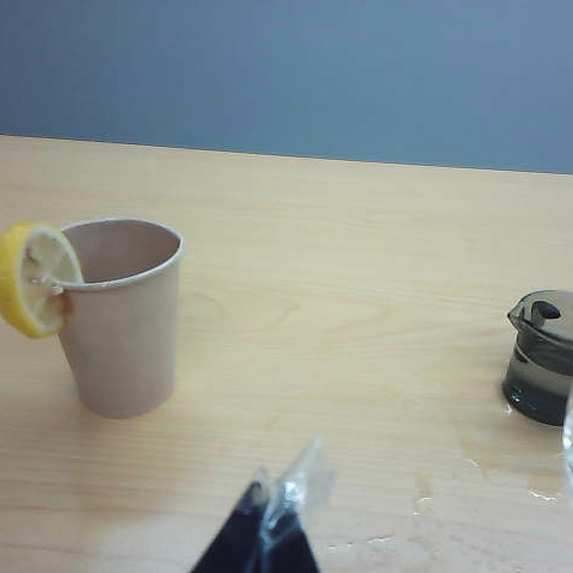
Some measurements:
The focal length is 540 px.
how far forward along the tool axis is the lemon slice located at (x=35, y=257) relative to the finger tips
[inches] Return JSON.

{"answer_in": 6}

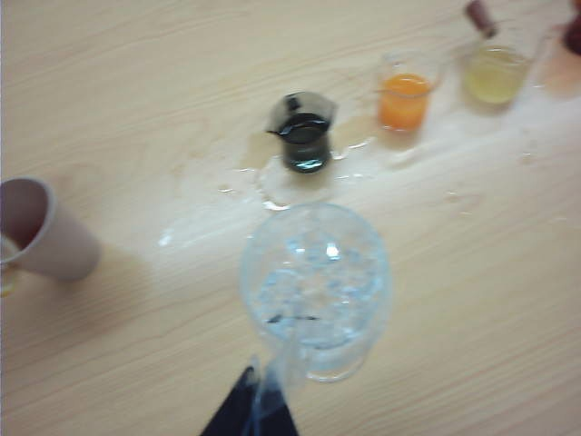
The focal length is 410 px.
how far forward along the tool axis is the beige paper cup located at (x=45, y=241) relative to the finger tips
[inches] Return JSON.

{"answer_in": 8}

